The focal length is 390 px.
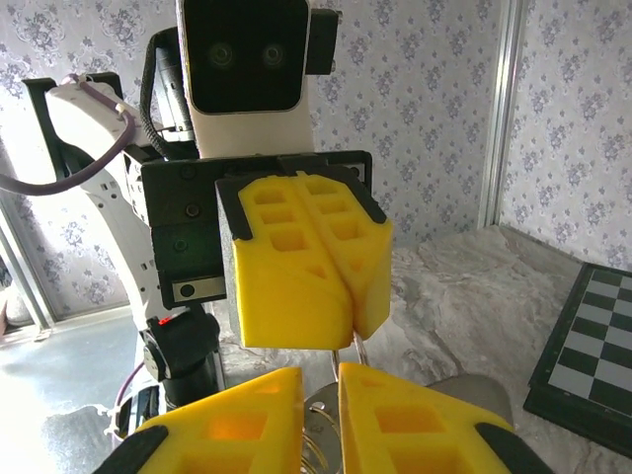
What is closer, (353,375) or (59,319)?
(353,375)

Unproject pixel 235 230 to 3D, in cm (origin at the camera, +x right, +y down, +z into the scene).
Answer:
(-2.3, -0.2, 11.1)

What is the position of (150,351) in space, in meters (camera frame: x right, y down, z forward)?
(-0.194, 0.132, 0.447)

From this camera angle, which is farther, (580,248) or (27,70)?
(580,248)

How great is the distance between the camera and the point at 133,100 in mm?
647

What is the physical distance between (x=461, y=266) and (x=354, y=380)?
2.523ft

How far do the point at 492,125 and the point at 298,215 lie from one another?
927 millimetres

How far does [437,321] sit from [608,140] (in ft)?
1.508

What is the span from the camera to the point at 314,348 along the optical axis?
103 millimetres

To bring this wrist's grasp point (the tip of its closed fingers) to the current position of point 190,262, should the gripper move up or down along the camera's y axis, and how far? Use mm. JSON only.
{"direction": "up", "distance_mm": 25}

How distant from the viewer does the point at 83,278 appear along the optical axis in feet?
2.402

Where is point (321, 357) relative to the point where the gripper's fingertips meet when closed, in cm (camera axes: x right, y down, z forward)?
(0.5, 14.9, 49.5)

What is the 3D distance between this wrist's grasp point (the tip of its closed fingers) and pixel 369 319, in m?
0.020

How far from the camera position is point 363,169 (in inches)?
7.11

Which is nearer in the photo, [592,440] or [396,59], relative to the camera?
[592,440]

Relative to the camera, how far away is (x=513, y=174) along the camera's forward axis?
92.0cm

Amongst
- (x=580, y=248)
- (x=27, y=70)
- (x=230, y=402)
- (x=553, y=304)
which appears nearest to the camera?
(x=230, y=402)

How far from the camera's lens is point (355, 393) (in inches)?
2.97

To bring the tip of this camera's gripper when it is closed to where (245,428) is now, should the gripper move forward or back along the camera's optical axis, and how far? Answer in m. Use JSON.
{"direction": "back", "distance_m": 0.020}

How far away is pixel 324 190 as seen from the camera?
0.134 m

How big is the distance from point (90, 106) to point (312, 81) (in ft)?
1.518

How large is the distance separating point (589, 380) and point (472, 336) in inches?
6.61

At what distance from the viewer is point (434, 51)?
0.793m

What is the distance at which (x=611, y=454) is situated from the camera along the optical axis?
0.419 metres

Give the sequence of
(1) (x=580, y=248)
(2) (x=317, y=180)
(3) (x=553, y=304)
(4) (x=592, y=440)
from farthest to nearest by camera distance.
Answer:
(1) (x=580, y=248)
(3) (x=553, y=304)
(4) (x=592, y=440)
(2) (x=317, y=180)

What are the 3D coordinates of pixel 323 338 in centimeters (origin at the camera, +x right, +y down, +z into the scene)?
(0.2, 2.6, 10.1)

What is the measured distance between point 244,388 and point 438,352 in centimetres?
55.7
